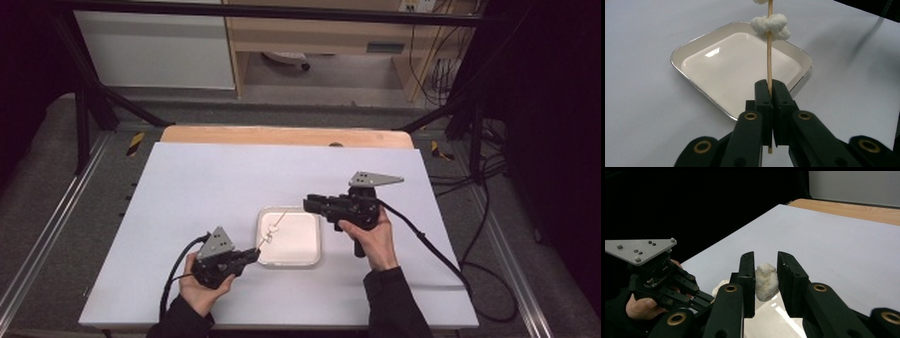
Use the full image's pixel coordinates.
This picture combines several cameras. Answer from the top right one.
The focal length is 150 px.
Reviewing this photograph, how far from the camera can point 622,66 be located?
190 millimetres

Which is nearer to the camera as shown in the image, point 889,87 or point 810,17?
point 889,87

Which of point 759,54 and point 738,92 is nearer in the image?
point 738,92

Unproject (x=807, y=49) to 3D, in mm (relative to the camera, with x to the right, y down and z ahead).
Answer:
(98, -58, 262)

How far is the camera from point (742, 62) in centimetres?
21.9

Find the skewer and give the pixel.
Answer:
(770, 58)

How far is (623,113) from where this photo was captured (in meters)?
0.151

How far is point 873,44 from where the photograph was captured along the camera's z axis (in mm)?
298

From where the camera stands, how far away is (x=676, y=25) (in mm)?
263

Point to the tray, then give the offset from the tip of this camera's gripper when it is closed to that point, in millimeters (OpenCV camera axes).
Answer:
[691, 52], offset (-96, -50, 101)

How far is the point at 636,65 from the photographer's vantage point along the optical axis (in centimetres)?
19.4

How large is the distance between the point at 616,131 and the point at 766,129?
14.9 cm

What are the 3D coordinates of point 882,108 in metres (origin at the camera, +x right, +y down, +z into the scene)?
(0.171, 0.033, 0.195)

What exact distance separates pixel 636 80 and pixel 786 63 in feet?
0.652

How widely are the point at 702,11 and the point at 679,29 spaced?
0.076 metres

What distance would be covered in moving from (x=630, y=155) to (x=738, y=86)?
12.1cm

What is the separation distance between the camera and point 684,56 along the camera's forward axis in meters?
0.206

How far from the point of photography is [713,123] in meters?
0.156

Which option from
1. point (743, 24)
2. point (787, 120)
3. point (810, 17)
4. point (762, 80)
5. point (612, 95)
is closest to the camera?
point (787, 120)
